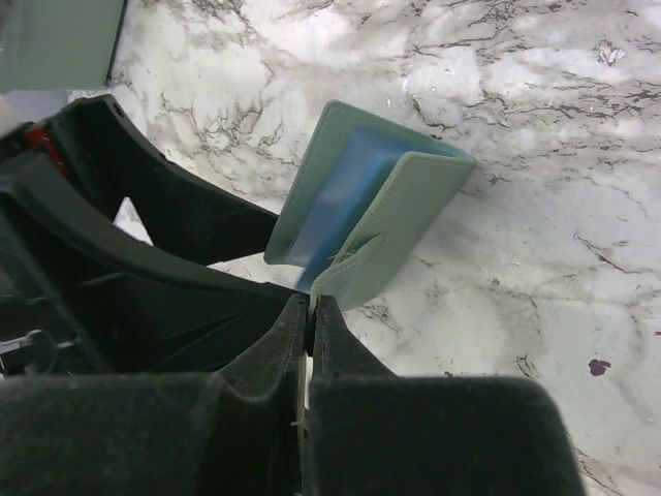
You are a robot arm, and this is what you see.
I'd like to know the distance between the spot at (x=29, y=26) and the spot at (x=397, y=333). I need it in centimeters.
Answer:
40.9cm
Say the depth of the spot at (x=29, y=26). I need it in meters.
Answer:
0.354m
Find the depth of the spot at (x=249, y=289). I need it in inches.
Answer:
6.0in
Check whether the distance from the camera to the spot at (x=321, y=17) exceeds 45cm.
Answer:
no
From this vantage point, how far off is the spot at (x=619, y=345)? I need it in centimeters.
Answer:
18.5cm
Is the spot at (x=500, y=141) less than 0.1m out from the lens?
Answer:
no
